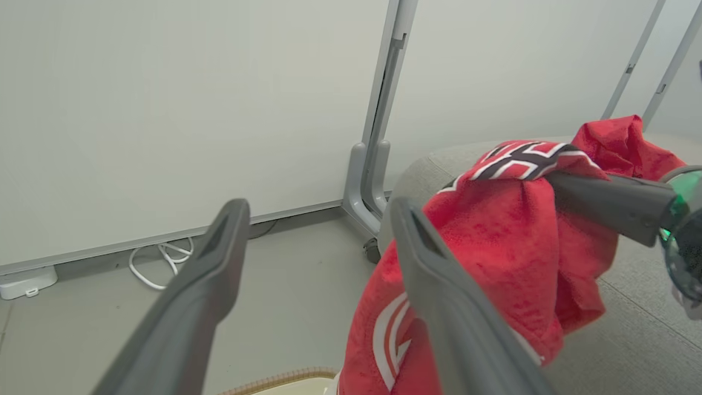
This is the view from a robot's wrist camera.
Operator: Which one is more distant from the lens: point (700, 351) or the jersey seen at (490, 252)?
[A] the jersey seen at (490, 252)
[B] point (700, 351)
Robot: B
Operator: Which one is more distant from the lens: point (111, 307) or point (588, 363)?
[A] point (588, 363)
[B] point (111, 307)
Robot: B
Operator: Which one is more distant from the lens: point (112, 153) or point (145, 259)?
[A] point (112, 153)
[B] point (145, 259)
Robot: B
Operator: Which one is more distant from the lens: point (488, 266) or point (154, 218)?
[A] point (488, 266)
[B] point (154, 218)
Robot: B
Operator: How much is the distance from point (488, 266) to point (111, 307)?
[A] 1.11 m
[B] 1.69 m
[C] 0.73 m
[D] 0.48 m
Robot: C
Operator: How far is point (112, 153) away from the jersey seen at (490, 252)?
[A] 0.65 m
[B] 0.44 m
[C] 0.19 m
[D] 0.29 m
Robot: A
